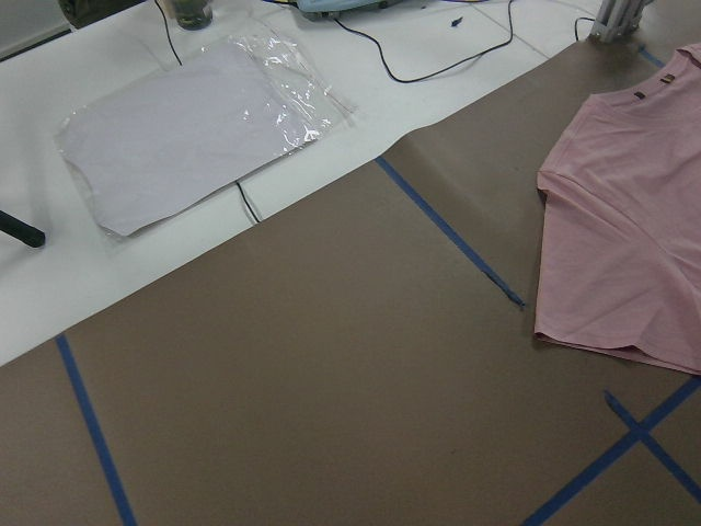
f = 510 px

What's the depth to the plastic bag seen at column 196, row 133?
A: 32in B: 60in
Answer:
A
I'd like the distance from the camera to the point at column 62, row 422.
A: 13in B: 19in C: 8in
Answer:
B
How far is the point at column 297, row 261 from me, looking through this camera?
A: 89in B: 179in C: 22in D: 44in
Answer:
C
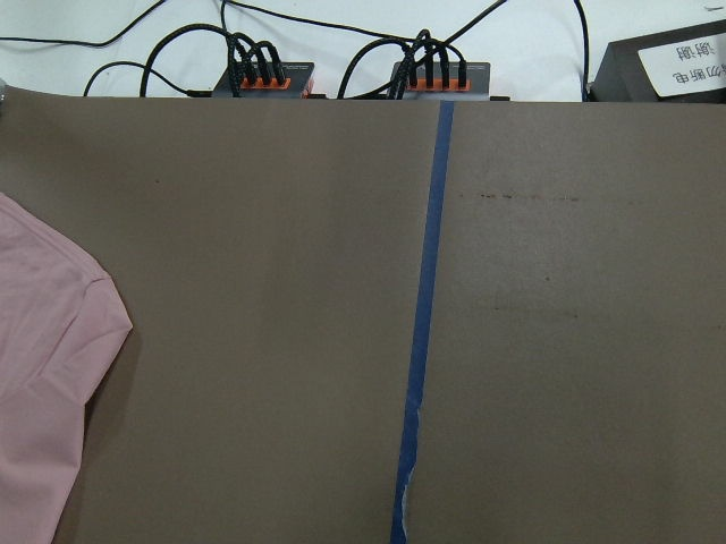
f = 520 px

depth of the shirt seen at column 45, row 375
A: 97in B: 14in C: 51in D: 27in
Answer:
B
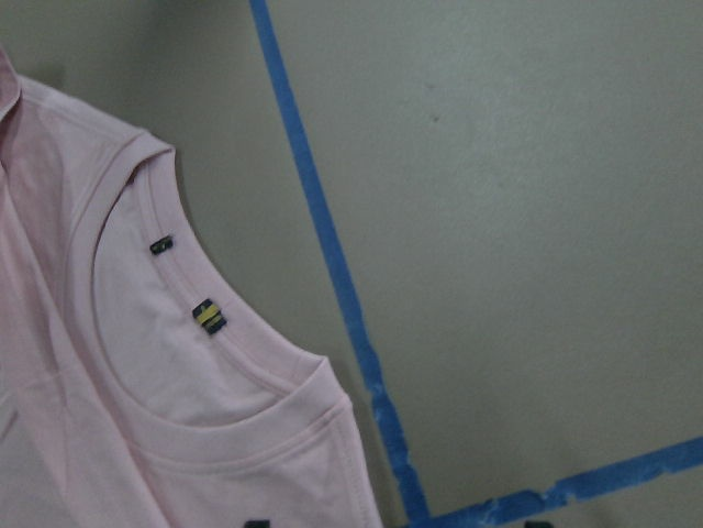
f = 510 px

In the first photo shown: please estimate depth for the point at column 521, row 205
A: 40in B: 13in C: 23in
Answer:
C
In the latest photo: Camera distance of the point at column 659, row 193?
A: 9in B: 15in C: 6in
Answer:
A
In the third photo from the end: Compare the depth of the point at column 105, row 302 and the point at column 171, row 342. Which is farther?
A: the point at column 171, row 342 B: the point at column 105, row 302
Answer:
B
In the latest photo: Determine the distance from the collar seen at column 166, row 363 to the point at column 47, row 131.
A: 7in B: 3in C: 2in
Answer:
A
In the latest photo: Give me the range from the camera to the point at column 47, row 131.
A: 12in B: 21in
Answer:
A
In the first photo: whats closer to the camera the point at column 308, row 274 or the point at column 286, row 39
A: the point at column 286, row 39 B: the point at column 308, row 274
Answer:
B
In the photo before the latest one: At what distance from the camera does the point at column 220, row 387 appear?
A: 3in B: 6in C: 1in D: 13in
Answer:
D
